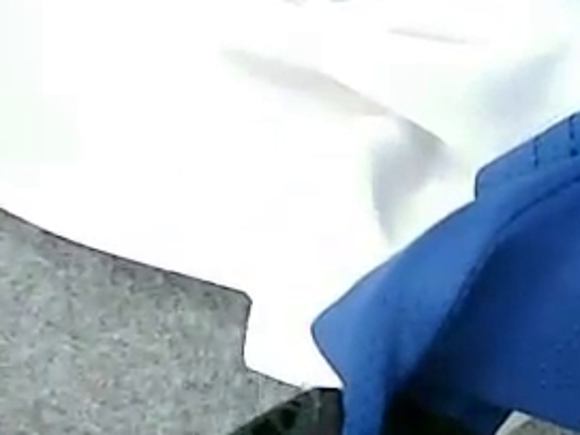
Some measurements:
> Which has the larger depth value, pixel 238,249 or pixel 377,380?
Pixel 238,249 is more distant.
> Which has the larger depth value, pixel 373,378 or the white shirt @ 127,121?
The white shirt @ 127,121 is more distant.
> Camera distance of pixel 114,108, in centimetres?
16.9cm or so.
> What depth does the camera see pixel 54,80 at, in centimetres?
That's 17.0cm.
